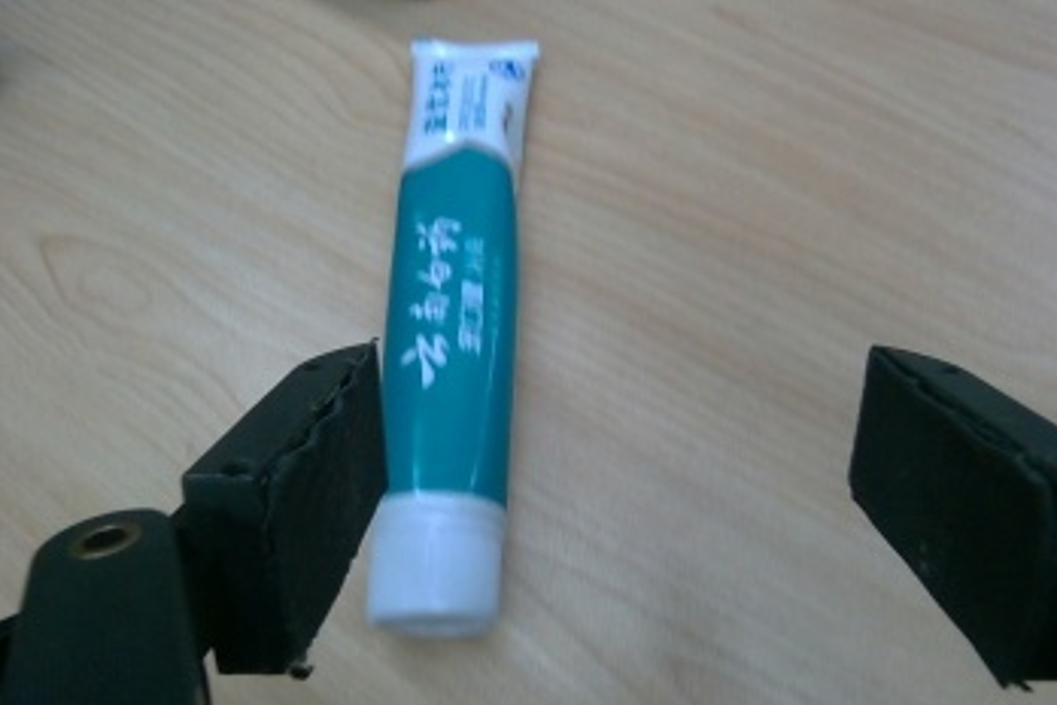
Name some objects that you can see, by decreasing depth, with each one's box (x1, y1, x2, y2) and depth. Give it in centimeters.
1. teal toothpaste tube: [368, 40, 538, 638], 16.1 cm
2. white round object: [368, 492, 504, 638], 13.2 cm

